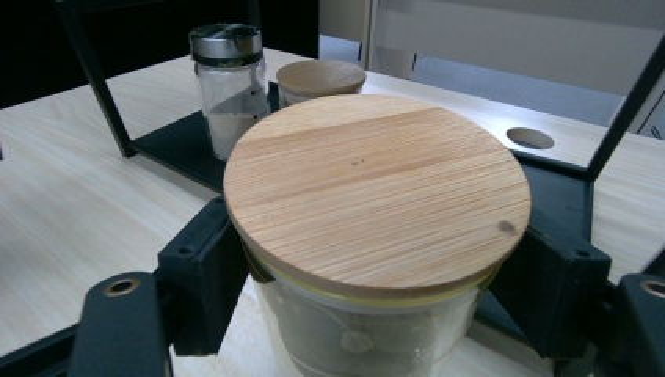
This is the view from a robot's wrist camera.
Sweeping a vertical line from the image's left edge toward its right, would it reach the wooden lid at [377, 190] before the metal cap at [225, 43]? no
If the wooden lid is struck on the side facing away from the metal cap at [225, 43], which way does it get knocked from the camera's view, left or right? left
If the metal cap at [225, 43] and the wooden lid swapped places, would the metal cap at [225, 43] look smaller to the camera afterward? no
If a depth map placed the wooden lid at the distance where the metal cap at [225, 43] really is, would the mapped distance for the wooden lid be too high or too low? too high
